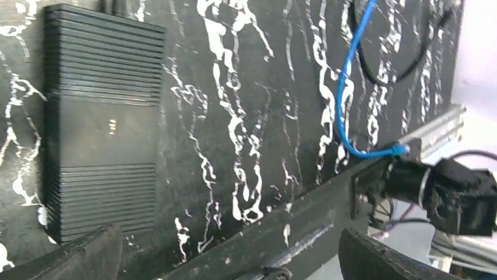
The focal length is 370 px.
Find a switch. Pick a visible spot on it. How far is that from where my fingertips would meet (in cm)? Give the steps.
Where the fingertips would meet: pixel (228, 233), depth ≈ 14.9 cm
Switch: pixel (103, 122), depth ≈ 22.5 cm
Ahead = object depth - fingertip depth = 22.5 - 14.9 = 7.6 cm
Right of the fingertips ≈ -7.8 cm
Down from the fingertips ≈ -5.9 cm
Distance = √(ahead² + right² + down²) = √(7.6² + (-7.8)² + (-5.9)²) = 12.4 cm
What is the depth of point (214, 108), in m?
0.311
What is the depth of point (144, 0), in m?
0.246
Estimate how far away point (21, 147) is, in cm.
22.0
